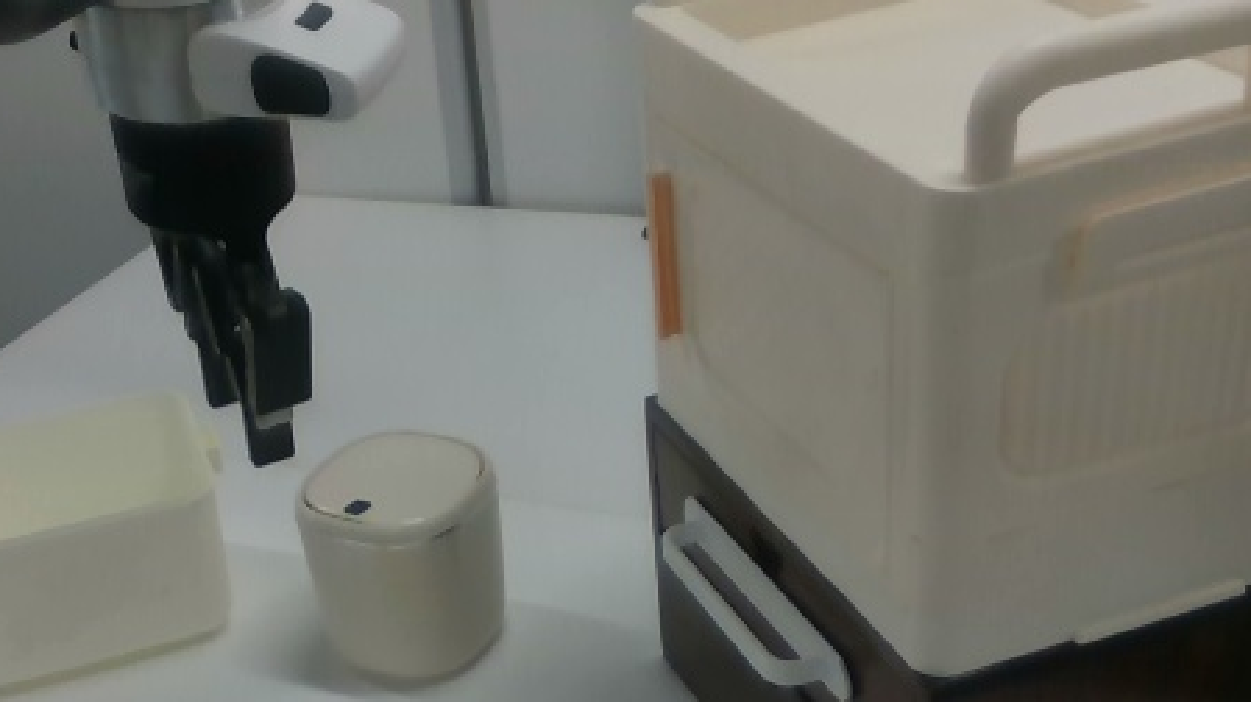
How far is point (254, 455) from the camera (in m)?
0.791
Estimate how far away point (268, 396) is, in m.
0.743
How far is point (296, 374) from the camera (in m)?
0.747
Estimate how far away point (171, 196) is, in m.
0.703
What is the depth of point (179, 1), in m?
0.647
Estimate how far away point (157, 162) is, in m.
0.695
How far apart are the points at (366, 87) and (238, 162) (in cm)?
6.9
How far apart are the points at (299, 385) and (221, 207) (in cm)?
8.7
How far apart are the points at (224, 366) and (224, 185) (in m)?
0.141
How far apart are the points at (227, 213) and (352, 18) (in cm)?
9.5
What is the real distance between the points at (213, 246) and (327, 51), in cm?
11.1
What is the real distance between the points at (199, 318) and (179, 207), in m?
0.101
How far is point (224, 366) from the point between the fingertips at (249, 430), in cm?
3.5
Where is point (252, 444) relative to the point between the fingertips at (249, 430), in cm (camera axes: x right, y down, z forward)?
0.5, 1.0, -3.6
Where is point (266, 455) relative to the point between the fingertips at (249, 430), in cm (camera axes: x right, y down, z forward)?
1.2, 1.5, -3.8
